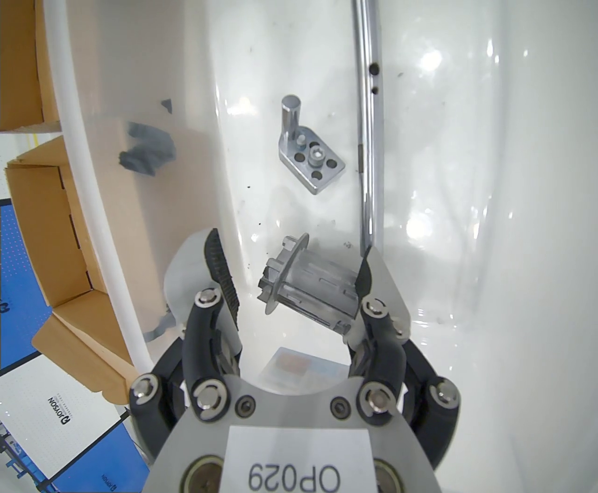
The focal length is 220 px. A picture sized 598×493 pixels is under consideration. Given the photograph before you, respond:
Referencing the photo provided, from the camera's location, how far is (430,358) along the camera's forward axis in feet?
0.482

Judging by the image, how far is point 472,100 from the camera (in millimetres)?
103

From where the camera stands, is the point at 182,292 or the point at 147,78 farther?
the point at 147,78

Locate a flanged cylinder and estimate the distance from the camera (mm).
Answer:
[311, 291], 131 mm

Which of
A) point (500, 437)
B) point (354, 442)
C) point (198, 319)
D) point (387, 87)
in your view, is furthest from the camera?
point (500, 437)

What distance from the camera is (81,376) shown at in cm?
35.2

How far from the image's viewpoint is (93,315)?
304mm

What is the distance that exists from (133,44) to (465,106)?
18.7 cm

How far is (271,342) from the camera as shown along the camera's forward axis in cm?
20.6

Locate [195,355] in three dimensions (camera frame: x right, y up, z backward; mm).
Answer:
(-31, -33, -72)

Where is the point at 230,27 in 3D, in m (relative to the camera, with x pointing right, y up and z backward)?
(-0.041, 0.151, -0.141)

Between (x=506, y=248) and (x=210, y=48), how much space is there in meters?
0.228

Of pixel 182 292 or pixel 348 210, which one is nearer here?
pixel 182 292

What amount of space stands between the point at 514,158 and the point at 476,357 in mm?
118

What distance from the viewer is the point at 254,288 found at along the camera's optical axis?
0.638 ft

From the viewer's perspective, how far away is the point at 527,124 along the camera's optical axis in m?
0.096

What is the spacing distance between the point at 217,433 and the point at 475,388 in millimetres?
173

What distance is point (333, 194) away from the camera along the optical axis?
0.145 metres
